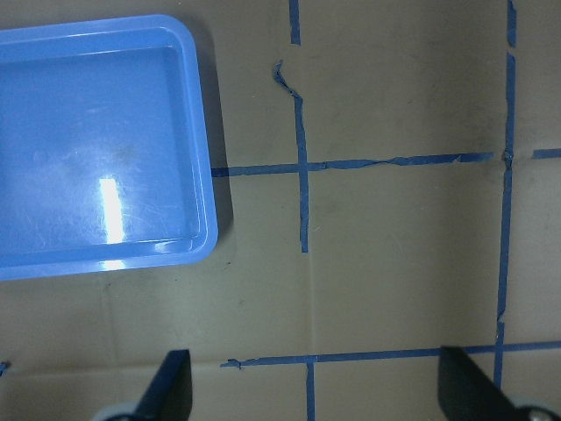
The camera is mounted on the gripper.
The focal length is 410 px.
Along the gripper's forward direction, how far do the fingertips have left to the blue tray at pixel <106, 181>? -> 31.7 cm.
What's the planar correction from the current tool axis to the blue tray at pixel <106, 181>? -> Left 21.6 cm / up 5.6 cm.
